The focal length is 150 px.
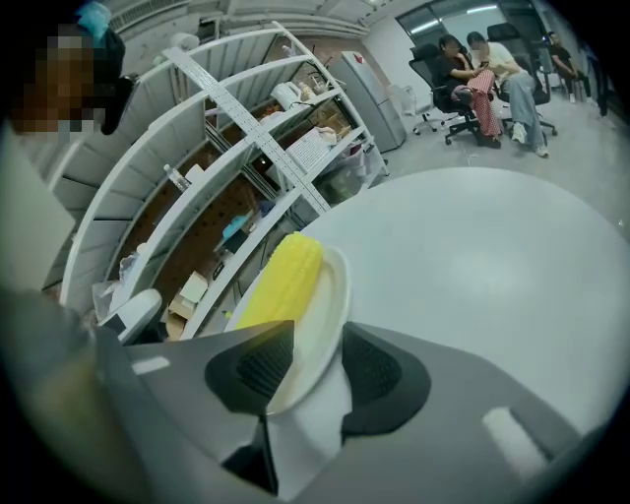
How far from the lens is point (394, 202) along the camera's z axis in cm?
16.2

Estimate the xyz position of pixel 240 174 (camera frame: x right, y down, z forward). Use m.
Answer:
(-0.713, -0.707, 1.219)

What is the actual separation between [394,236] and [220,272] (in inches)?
36.93

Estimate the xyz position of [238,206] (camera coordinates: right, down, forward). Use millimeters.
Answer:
(-732, -412, 1272)

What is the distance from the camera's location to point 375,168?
1.30 m

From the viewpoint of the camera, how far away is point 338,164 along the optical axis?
1200 millimetres

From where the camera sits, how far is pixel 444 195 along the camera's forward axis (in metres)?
0.12

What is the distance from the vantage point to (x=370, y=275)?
0.416 ft

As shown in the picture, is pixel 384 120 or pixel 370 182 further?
pixel 384 120

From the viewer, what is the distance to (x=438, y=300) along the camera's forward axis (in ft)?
0.26

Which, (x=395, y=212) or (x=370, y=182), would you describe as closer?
(x=395, y=212)

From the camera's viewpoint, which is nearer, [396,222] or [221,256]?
[396,222]

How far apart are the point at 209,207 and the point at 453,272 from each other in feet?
5.00

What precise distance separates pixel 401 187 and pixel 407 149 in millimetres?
2156

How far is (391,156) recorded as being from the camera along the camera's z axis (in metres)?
1.69

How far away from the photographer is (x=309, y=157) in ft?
3.03

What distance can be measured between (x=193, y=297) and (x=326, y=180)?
1.28 meters

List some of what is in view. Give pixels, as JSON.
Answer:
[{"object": "round white table", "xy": [472, 247]}, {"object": "plate", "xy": [334, 286]}, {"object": "corn", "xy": [281, 281]}]
